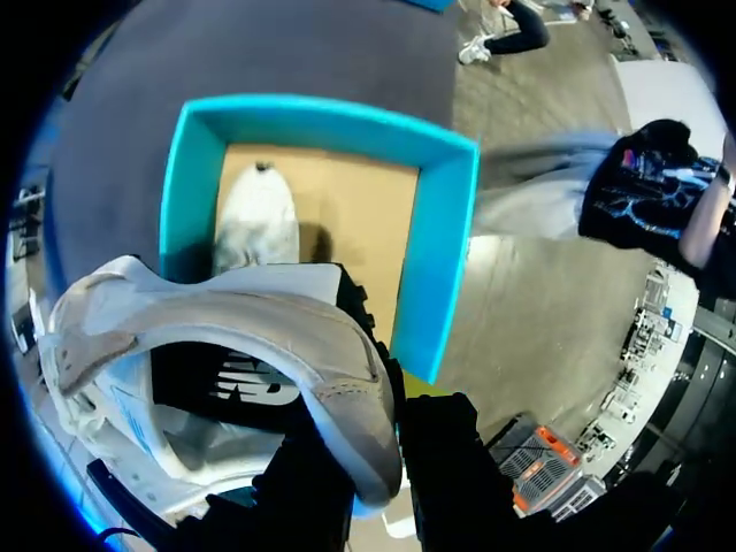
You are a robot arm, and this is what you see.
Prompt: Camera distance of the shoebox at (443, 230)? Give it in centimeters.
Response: 26.9

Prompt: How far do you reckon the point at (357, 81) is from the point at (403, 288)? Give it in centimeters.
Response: 33.6

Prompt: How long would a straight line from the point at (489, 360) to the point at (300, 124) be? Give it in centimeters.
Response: 189.2

